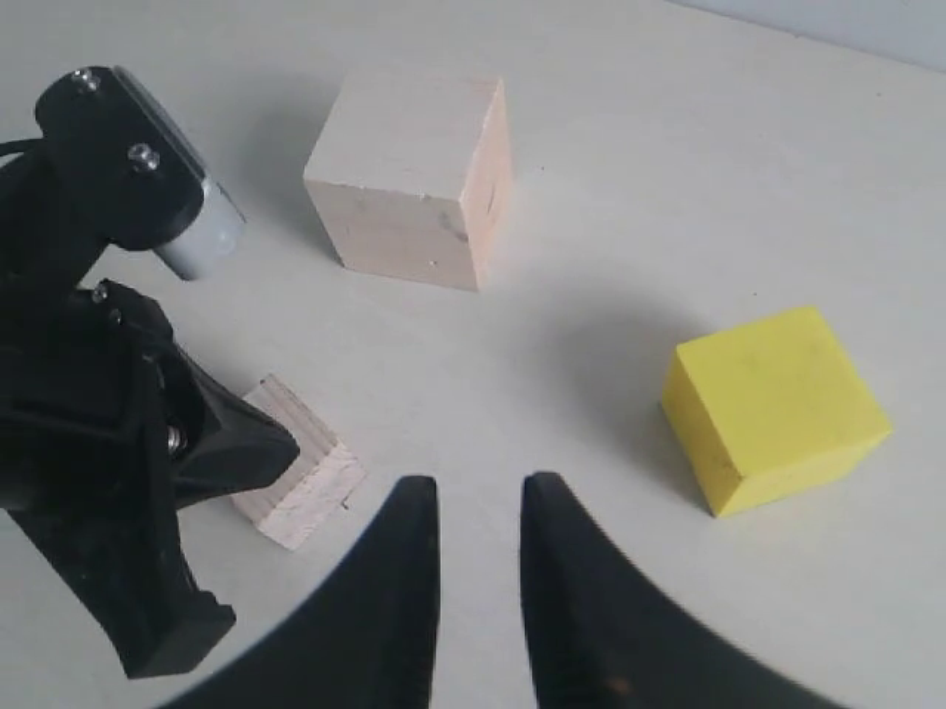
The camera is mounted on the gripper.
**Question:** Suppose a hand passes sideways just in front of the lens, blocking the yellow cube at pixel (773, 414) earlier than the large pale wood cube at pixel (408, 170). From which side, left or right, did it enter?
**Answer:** right

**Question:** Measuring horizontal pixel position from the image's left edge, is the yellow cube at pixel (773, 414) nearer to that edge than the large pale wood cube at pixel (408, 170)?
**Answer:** no

